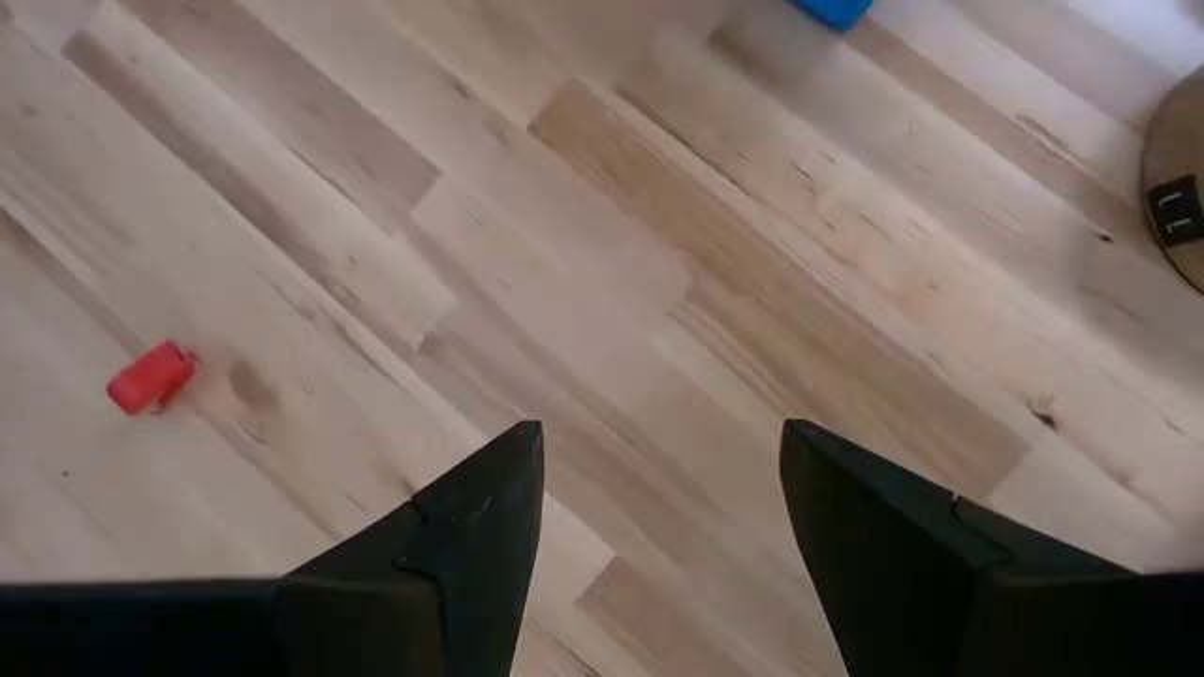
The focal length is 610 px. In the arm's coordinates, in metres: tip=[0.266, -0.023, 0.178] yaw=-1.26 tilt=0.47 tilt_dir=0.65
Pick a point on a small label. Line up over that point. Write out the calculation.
Small label: at (1172, 198)
Going straight down, the gripper lands at: (701, 408)
Error right in the image ≈ 0.206 m
Error up in the image ≈ 0.091 m
Image right, in the arm's axes = (cos(yaw), sin(yaw)) = (cos(-1.26), sin(-1.26)) = (0.306, -0.952)
Image up, in the arm's axes = (-sin(yaw), cos(yaw)) = (0.952, 0.306)
Move = error right * image right + error up * image up = 0.206 * (0.306, -0.952) + 0.091 * (0.952, 0.306) = (0.150, -0.168) m
Target = tip + move = (0.266, -0.023) + (0.150, -0.168) = (0.416, -0.191) m
Length of the move = sqrt(0.150^2 + (-0.168)^2) = 0.225 m
Lined up before moving (within 0.02 m)? 0.225 >= 0.02, so no
